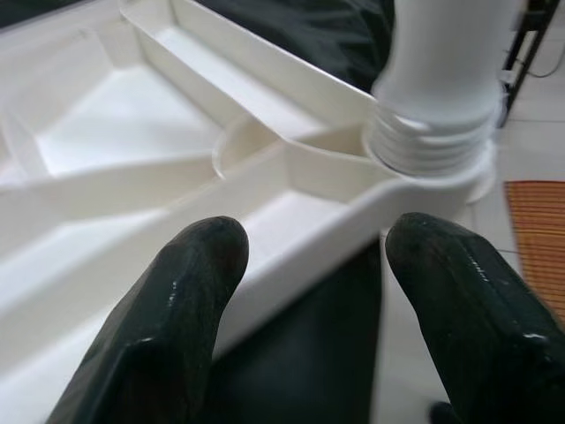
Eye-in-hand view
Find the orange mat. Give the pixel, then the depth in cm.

538,230, 87.3 cm

